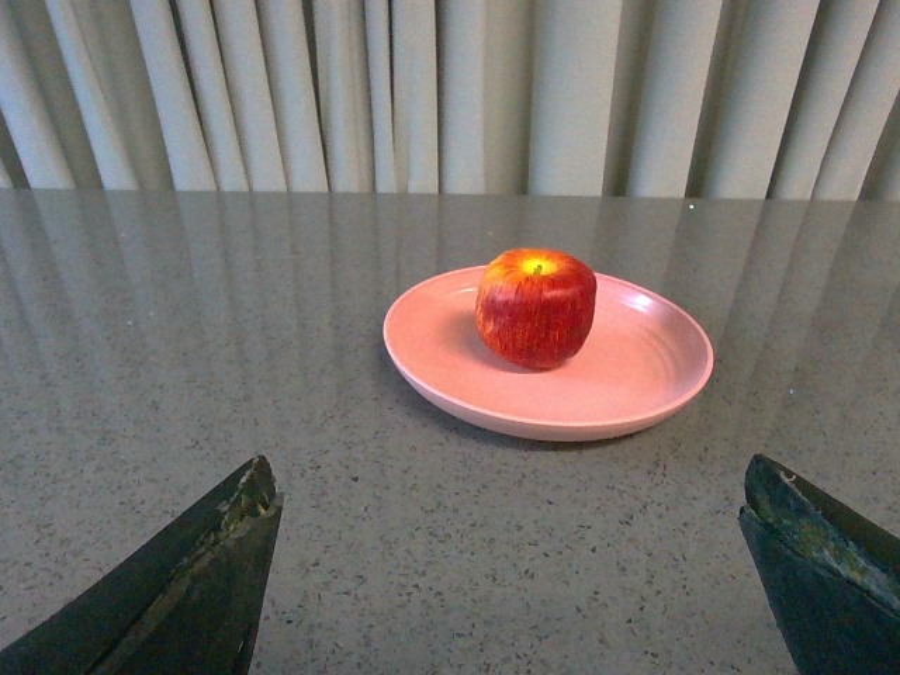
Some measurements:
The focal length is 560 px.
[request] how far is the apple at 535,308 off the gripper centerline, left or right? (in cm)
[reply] Right 3.8 cm
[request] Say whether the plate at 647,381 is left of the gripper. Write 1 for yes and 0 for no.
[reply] 0
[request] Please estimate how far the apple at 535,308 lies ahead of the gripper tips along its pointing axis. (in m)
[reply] Approx. 0.199 m
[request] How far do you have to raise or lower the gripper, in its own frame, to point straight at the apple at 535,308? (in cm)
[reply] Down 6.7 cm
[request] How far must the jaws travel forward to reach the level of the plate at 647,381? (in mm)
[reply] Approx. 200 mm
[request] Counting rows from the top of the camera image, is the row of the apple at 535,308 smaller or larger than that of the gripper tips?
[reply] Smaller
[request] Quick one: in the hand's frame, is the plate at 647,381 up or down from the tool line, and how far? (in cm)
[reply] Down 11.6 cm
